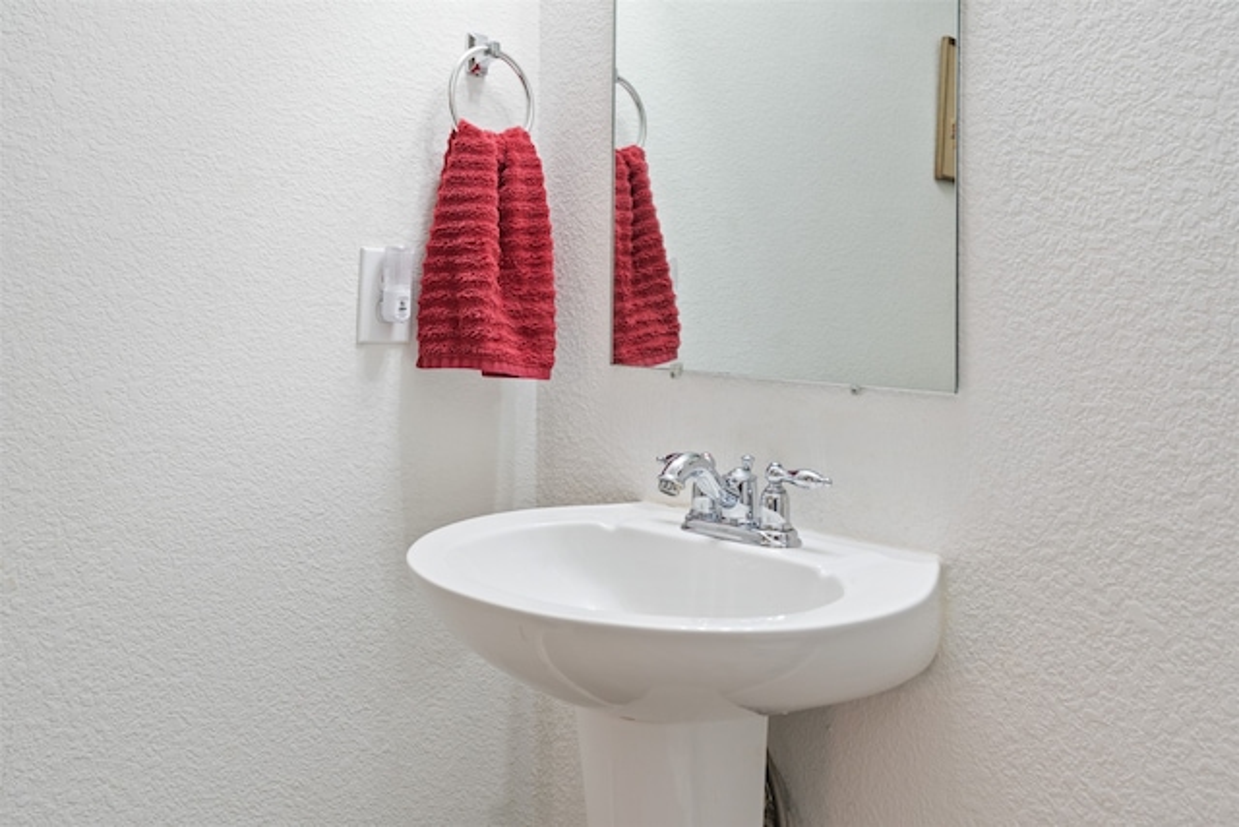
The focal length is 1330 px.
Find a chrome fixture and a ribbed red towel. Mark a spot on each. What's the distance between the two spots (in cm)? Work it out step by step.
Chrome fixture: at (736, 498), depth ≈ 149.3 cm
Ribbed red towel: at (488, 260), depth ≈ 163.5 cm
Offset in the image plane ≈ 40.6 cm
Depth offset = 163.5 − 149.3 = 14.2 cm
Distance = √(offset in the image plane² + depth offset²) = √(40.6² + 14.2²) = 43.0 cm
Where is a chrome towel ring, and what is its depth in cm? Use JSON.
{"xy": [484, 55], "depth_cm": 171.7}
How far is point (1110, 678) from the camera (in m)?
1.25
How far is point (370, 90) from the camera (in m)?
1.64
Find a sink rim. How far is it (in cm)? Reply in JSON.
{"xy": [817, 556], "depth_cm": 140.3}
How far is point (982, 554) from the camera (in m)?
1.34
